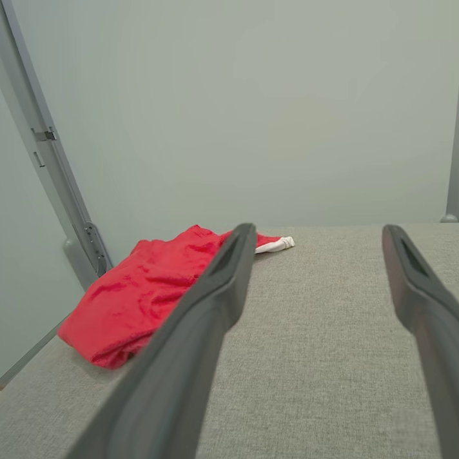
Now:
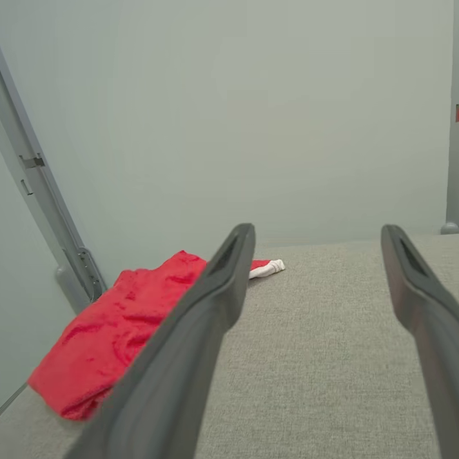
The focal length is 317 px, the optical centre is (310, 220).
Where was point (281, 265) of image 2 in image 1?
[291, 242]
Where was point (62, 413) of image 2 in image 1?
[92, 360]
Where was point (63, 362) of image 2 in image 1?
[91, 316]
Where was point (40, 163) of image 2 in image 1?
[51, 137]
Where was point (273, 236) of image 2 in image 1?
[277, 220]
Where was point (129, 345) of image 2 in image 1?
[153, 302]
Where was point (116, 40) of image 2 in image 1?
[134, 19]
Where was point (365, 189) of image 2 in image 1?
[370, 179]
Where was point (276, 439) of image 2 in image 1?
[290, 387]
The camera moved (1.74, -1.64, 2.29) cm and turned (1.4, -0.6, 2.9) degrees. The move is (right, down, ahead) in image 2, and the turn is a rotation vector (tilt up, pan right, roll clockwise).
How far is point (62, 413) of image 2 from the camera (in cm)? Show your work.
Same point in image 1: (92, 360)
Lens distortion: too large to triangulate
Depth by eye ≈ 22.8 cm
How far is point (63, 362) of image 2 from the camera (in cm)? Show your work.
Same point in image 1: (91, 316)
Lens distortion: too large to triangulate
Depth by eye ≈ 26.1 cm
